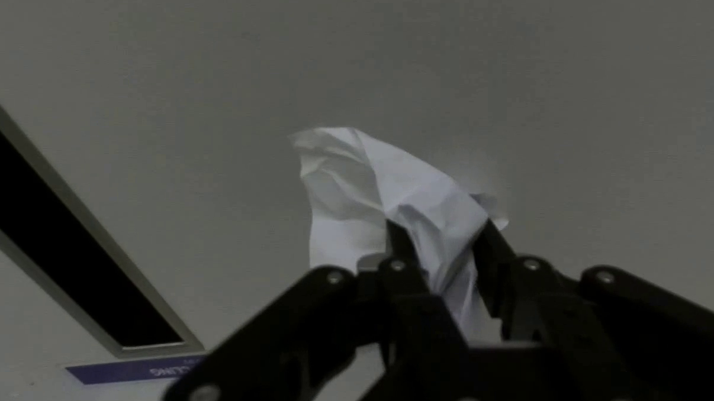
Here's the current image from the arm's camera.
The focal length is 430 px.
- distance from the spot at pixel 72,169 to the paper seen at 355,191: 13.3 cm
- camera depth of the spot at pixel 689,40: 14.0 cm
- the spot at pixel 557,340 distance from the spot at pixel 176,168: 16.6 cm
- the spot at pixel 613,230 range from camera: 19.2 cm
- depth diff the spot at pixel 309,188 - the spot at pixel 446,52: 3.3 cm
- more distant of the spot at pixel 176,168 / the spot at pixel 557,340: the spot at pixel 176,168
- depth at the paper seen at 355,191: 17.4 cm
